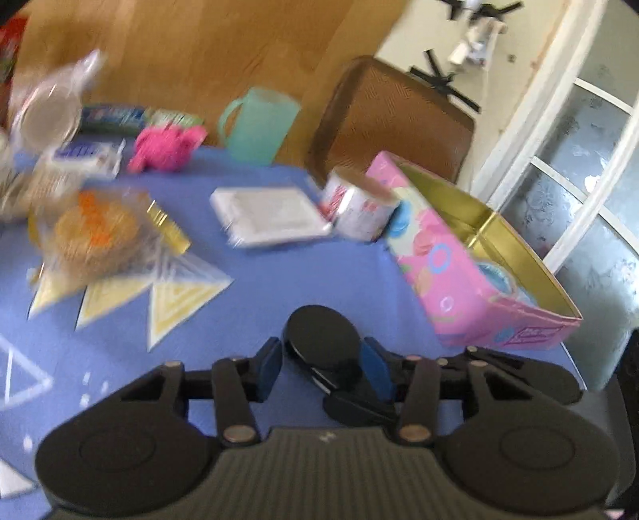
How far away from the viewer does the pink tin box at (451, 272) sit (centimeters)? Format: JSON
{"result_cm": 24.1}

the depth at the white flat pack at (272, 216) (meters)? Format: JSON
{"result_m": 0.265}

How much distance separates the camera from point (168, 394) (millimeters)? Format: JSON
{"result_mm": 72}

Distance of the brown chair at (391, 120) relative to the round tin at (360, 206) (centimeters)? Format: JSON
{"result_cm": 30.2}

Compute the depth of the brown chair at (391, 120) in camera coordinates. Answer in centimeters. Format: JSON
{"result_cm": 49.7}

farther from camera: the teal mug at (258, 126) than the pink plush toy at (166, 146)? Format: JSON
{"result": true}

